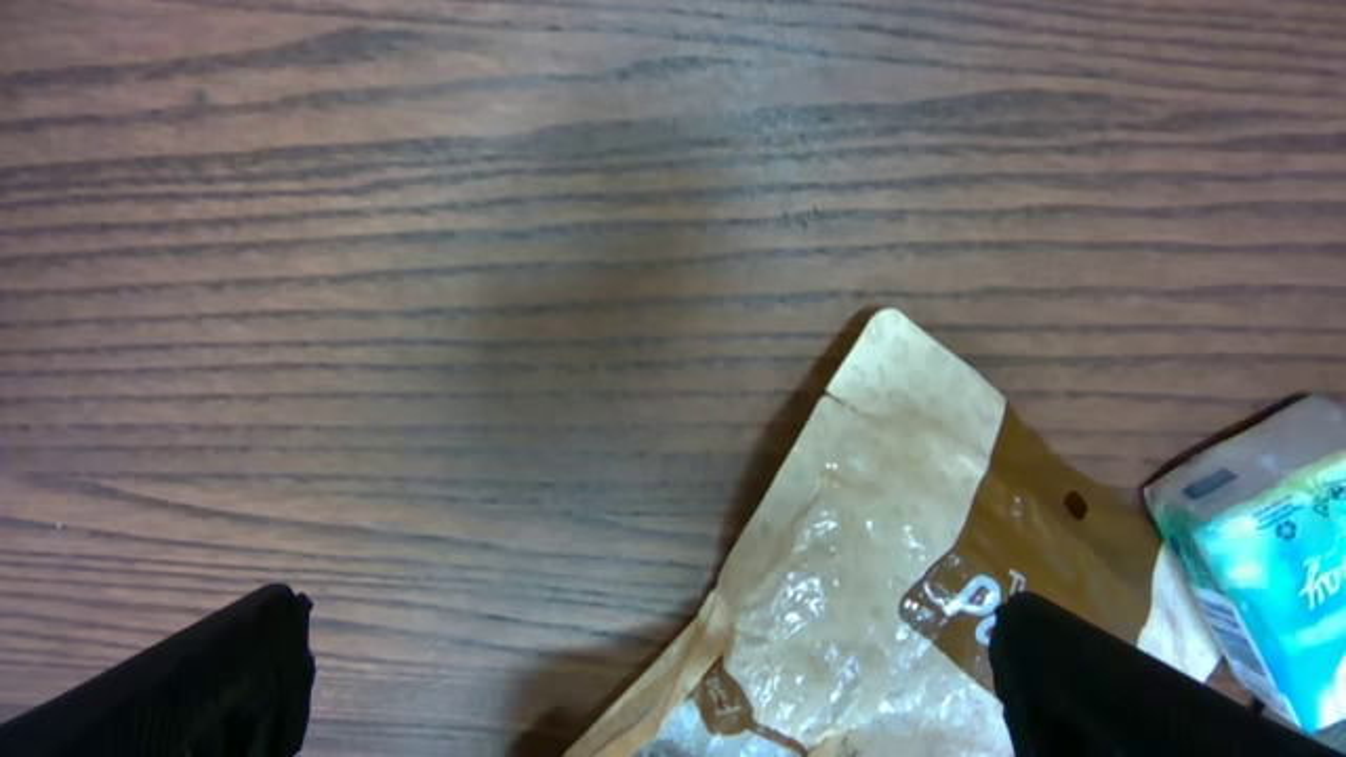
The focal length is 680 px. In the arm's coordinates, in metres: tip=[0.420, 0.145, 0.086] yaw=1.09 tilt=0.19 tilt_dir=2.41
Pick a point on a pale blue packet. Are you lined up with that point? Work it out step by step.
Pale blue packet: at (1246, 503)
Where the gripper would land: (652, 424)
Offset right in the picture: about 0.144 m
Offset up in the picture: about -0.013 m
Picture right, in the arm's axes = (cos(yaw), sin(yaw)) = (cos(1.09), sin(1.09)) = (0.462, 0.887)
Picture up, in the arm's axes = (-sin(yaw), cos(yaw)) = (-0.887, 0.462)
Move = offset right * picture right + offset up * picture up = 0.144 * (0.462, 0.887) + (-0.013) * (-0.887, 0.462) = (0.078, 0.122) m
Target = tip + move = (0.420, 0.145) + (0.078, 0.122) = (0.498, 0.267) m
Distance to move = sqrt(0.078^2 + 0.122^2) = 0.145 m
Lined up (within 0.02 m)? 0.145 >= 0.02, so no
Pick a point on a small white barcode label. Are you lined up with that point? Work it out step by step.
Small white barcode label: at (1222, 612)
Where the gripper would land: (652, 424)
Offset right in the picture: about 0.151 m
Offset up in the picture: about -0.048 m
Picture right, in the arm's axes = (cos(yaw), sin(yaw)) = (cos(1.09), sin(1.09)) = (0.462, 0.887)
Picture up, in the arm's axes = (-sin(yaw), cos(yaw)) = (-0.887, 0.462)
Move = offset right * picture right + offset up * picture up = 0.151 * (0.462, 0.887) + (-0.048) * (-0.887, 0.462) = (0.112, 0.112) m
Target = tip + move = (0.420, 0.145) + (0.112, 0.112) = (0.532, 0.257) m
Distance to move = sqrt(0.112^2 + 0.112^2) = 0.158 m
Lined up (within 0.02 m)? 0.158 >= 0.02, so no
